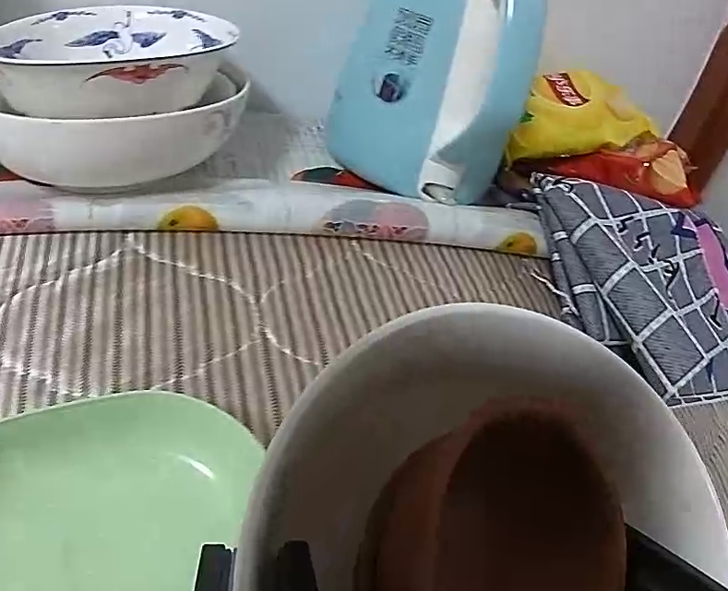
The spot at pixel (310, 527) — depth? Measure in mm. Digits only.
105
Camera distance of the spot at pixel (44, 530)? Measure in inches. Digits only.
7.1
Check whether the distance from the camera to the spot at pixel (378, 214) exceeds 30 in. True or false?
False.
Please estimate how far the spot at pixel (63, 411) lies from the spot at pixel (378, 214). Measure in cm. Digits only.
25.0
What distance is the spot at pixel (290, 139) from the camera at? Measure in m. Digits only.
0.477
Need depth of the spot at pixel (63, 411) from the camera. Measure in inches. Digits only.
7.5
